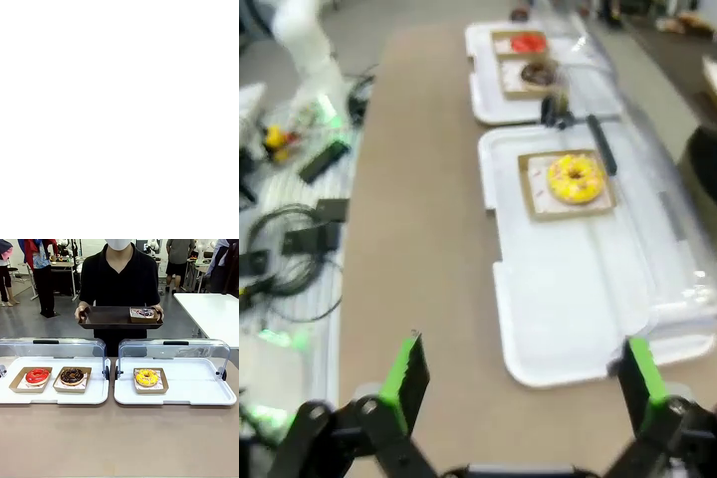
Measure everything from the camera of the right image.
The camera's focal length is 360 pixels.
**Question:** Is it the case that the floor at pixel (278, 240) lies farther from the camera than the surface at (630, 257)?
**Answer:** Yes

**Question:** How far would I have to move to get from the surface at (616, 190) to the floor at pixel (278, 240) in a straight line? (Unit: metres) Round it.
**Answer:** ~0.75 metres

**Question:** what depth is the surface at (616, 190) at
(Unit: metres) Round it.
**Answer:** ~0.36 metres

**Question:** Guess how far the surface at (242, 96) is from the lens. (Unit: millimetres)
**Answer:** ~1054 millimetres

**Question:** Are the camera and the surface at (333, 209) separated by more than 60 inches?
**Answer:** No

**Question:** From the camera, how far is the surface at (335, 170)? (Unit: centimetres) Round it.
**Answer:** ~88 centimetres

